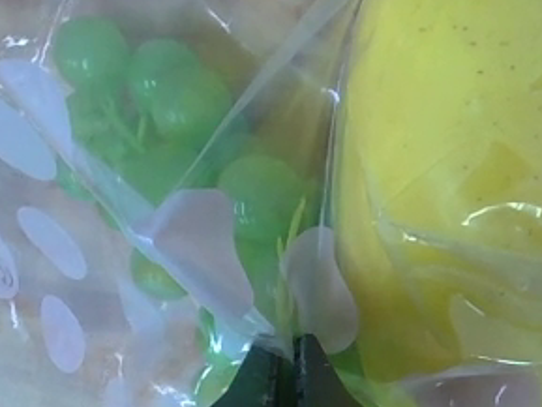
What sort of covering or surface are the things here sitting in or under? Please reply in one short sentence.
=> They are in or under clear, shiny plastic with whitish oval spots on it.
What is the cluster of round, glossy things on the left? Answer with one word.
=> Grapes
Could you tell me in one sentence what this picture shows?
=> A close-up of a bunch of green grapes and a large, smooth yellow object seen with clear, spotted plastic, with dark gripper tips at the bottom edge.
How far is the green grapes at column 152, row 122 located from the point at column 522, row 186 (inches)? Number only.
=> 4
